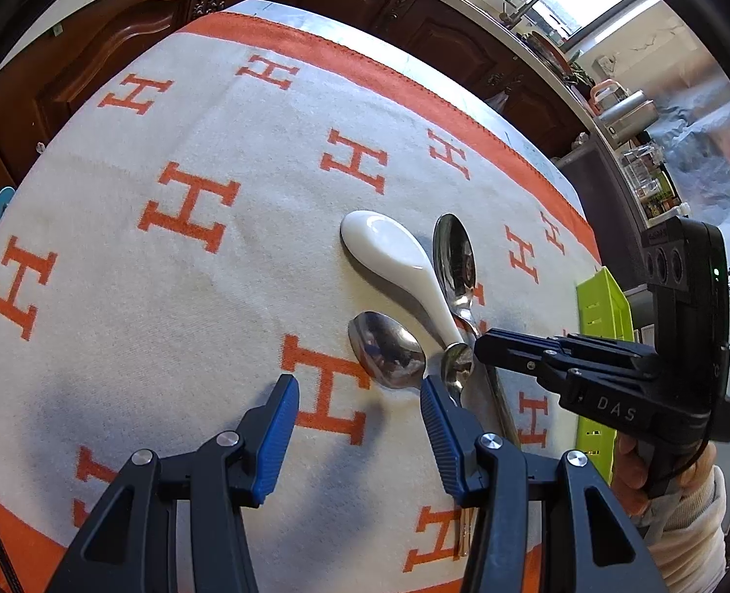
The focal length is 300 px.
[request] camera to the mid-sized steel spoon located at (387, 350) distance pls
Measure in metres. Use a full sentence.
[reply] Seen from the camera, the mid-sized steel spoon located at (387, 350) lies at a depth of 0.145 metres.
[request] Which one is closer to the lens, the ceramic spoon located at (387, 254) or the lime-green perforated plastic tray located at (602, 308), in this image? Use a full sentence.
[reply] Looking at the ceramic spoon located at (387, 254) and the lime-green perforated plastic tray located at (602, 308), the camera sits closer to the ceramic spoon.
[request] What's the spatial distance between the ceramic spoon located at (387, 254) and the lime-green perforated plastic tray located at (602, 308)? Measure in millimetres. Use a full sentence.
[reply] The segment joining the ceramic spoon located at (387, 254) and the lime-green perforated plastic tray located at (602, 308) has a length of 277 millimetres.
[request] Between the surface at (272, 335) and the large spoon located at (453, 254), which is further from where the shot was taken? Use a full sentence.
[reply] Seen from the camera, of the large spoon located at (453, 254) and the surface at (272, 335) the further one is the large spoon located at (453, 254).
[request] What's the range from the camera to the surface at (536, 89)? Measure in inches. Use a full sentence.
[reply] From where the picture was taken, the surface at (536, 89) is about 26.5 inches away.
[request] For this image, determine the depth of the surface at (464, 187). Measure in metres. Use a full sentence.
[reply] Seen from the camera, the surface at (464, 187) lies at a depth of 0.242 metres.
